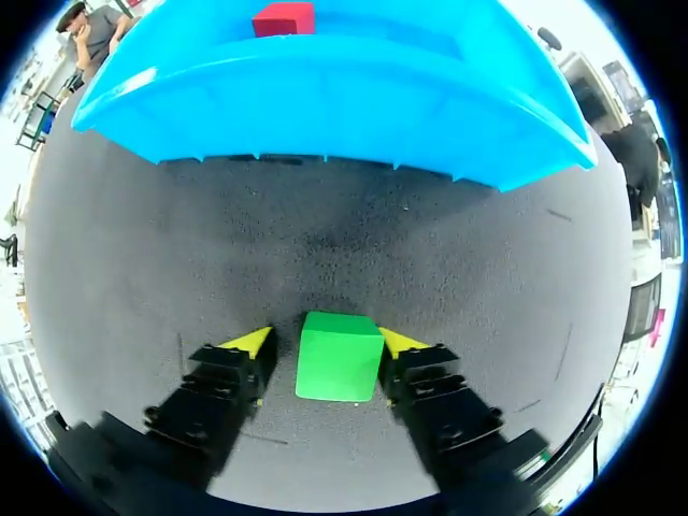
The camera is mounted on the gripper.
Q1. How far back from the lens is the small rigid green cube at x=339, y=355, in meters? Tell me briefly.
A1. The small rigid green cube at x=339, y=355 sits 0.075 meters from the camera.

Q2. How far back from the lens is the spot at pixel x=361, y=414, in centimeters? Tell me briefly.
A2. Measured from the camera, the spot at pixel x=361, y=414 is 10.1 centimeters away.

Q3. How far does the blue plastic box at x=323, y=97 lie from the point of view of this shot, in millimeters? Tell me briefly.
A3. The depth of the blue plastic box at x=323, y=97 is 57 millimeters.

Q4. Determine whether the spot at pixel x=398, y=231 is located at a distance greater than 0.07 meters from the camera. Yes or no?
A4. Yes.

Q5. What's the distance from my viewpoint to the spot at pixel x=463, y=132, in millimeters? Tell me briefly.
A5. From where the picture was taken, the spot at pixel x=463, y=132 is about 63 millimeters away.

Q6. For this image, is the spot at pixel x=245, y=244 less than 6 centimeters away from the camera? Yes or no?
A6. No.

